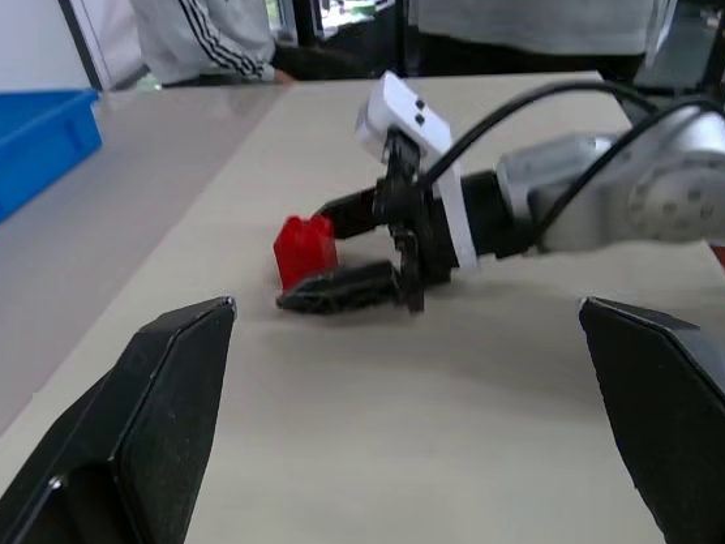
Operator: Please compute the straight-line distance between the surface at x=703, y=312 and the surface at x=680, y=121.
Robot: The Euclidean distance from the surface at x=703, y=312 to the surface at x=680, y=121 measures 110 mm.
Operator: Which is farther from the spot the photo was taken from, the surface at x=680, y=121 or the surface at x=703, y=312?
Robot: Of the two, the surface at x=680, y=121 and the surface at x=703, y=312, the farther is the surface at x=703, y=312.
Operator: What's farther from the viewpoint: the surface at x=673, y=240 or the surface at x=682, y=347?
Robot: Comparing the surface at x=673, y=240 with the surface at x=682, y=347, the object at greater depth is the surface at x=673, y=240.
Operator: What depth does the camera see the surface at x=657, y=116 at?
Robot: The surface at x=657, y=116 appears at a camera distance of 244 mm.
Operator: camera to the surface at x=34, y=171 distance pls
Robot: As far as I can tell, the surface at x=34, y=171 is 482 mm from the camera.
